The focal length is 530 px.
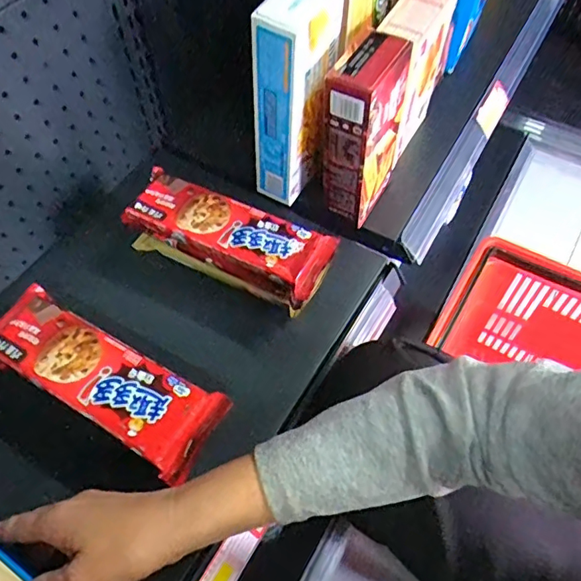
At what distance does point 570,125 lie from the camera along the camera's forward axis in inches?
45.09

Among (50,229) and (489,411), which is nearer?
(489,411)

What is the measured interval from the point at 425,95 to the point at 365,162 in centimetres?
17.6

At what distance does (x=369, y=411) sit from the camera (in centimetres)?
38.6

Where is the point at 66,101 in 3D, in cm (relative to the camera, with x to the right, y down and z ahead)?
(-22.6, -19.0, 53.4)

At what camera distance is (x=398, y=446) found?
370mm

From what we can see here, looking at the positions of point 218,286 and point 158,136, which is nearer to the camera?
point 218,286

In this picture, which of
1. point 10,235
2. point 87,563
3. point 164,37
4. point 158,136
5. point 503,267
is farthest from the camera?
point 503,267

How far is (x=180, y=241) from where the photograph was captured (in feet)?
1.771

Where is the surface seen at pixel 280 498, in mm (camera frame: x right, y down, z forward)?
(-7, 143, 365)

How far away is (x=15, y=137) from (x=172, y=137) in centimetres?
22.4

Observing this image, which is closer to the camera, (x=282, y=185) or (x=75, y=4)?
(x=75, y=4)

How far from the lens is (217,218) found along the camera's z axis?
54.4cm

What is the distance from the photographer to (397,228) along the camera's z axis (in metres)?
1.094

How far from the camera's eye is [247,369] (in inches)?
22.49

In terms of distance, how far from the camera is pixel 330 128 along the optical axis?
523mm

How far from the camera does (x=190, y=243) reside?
0.533 m

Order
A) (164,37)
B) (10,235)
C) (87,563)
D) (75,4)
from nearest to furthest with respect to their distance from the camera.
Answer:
(87,563) < (75,4) < (10,235) < (164,37)

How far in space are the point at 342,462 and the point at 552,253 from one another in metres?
1.546

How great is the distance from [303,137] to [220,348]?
241 mm

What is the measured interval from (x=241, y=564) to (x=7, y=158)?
435mm

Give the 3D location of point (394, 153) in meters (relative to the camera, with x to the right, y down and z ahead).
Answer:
(0.123, -0.161, 0.621)

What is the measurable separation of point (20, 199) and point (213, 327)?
0.238 m
